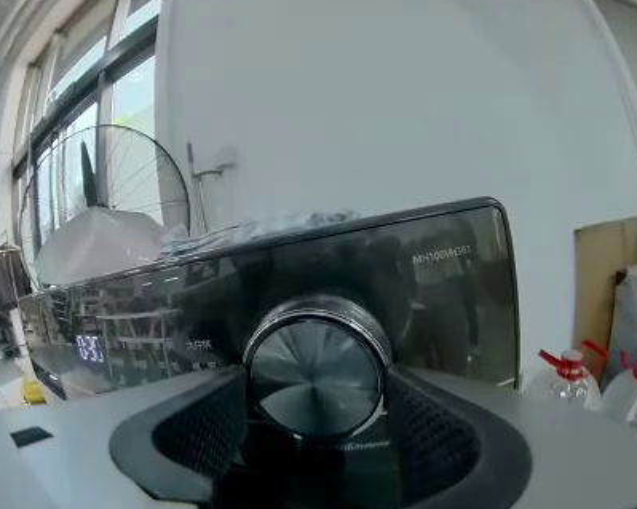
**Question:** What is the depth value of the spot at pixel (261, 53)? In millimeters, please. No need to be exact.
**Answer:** 815

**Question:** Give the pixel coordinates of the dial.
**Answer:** (313, 372)

